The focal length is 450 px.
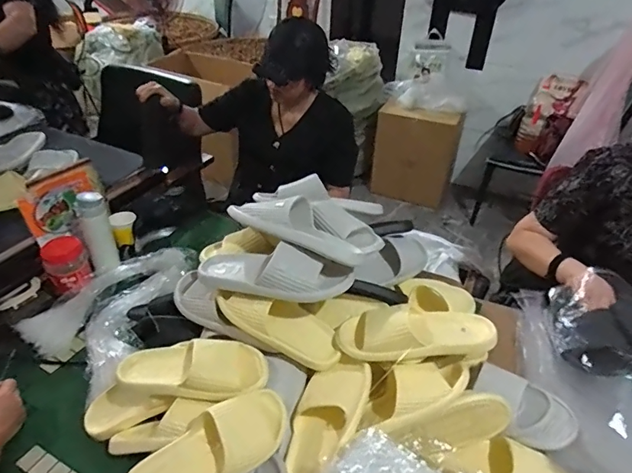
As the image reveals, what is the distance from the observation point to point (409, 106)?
88.80 inches

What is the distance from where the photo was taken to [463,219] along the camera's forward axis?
7.426 feet

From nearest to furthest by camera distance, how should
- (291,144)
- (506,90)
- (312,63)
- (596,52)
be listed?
(312,63), (291,144), (596,52), (506,90)

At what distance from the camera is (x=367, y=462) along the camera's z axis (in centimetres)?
61.9

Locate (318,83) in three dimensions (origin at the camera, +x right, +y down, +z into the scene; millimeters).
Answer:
(8, -452, 1321)

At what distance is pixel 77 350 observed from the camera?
0.920m

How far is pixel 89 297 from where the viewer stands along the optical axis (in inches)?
39.20

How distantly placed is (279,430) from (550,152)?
5.952 ft

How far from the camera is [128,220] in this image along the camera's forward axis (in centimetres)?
115.3

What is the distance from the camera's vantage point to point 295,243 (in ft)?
2.452

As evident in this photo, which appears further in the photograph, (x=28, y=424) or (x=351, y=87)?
(x=351, y=87)

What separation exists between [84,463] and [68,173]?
66.7 centimetres

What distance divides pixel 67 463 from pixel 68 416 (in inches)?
3.34

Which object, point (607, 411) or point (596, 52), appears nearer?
point (607, 411)

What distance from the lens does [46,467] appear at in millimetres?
730

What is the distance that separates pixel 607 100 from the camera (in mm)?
1783

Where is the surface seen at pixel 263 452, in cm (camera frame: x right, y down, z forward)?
(-7.5, 31.0, 64.1)

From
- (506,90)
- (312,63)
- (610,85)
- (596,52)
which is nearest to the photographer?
(312,63)

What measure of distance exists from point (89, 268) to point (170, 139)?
55.4 centimetres

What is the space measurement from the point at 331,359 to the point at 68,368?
0.544m

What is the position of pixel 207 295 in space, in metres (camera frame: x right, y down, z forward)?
(-0.196, 0.107, 0.806)

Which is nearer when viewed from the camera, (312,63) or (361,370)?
(361,370)

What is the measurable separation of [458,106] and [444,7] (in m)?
0.478
